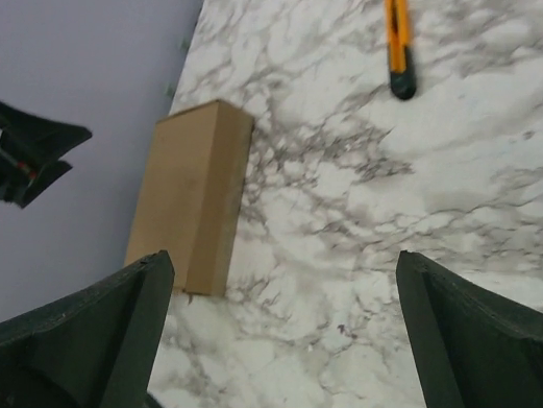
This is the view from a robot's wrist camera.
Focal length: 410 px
Estimate how far from the lens pixel (18, 250) is. Use mm.
Answer: Around 726 mm
which is nearer, pixel (517, 187) or pixel (372, 368)
Answer: Pixel (517, 187)
I need to know if pixel (119, 40) is closer than 500 mm to the camera.
Answer: Nope
What distance is pixel (162, 208) from the camera at in mm?
Answer: Around 600 mm
As seen in the photo, which lies farther from the camera: pixel (91, 298) or pixel (509, 185)?
Answer: Pixel (509, 185)
How much distance lies between pixel (517, 187) and pixel (18, 250), point to point in mm?
Answer: Around 761 mm
Compute the norm of the vector from pixel (91, 298) to pixel (372, 368). Use mm.
Answer: Around 327 mm
